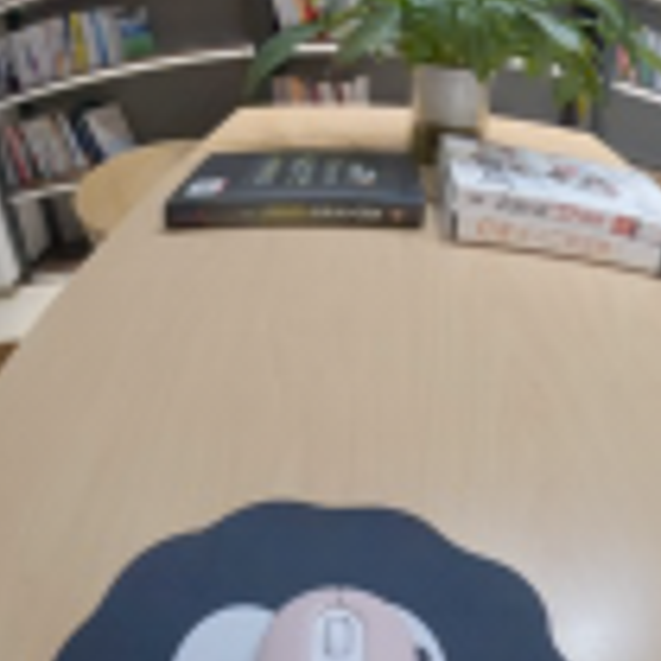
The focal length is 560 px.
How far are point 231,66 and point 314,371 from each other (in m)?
2.008

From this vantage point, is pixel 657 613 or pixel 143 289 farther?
pixel 143 289

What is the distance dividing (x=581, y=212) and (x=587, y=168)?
154mm

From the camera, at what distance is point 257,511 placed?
250 millimetres

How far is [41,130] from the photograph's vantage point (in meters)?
1.934

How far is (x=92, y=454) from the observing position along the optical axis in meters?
0.286

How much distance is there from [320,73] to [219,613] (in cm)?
203.5

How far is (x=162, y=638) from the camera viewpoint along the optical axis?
194 mm

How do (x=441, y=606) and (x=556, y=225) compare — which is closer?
(x=441, y=606)

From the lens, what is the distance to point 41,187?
1999 millimetres

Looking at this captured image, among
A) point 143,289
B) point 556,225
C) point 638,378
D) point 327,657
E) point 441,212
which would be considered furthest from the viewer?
point 441,212

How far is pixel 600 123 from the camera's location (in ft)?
5.476

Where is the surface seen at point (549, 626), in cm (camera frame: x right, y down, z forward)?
(9.5, 11.9, 19.7)

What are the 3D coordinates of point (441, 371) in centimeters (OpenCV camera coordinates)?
(6.9, 2.4, 34.0)

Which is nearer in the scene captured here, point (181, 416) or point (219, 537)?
point (219, 537)

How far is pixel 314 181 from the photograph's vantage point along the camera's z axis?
21.69 inches

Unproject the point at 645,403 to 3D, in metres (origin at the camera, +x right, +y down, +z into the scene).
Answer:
(0.205, 0.036, 0.321)

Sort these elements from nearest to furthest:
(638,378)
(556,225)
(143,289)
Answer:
1. (638,378)
2. (143,289)
3. (556,225)

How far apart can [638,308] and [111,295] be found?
43.5cm

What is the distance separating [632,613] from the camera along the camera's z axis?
7.90 inches

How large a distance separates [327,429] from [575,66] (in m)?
0.575

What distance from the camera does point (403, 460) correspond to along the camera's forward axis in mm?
279

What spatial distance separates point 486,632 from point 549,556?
0.054 meters
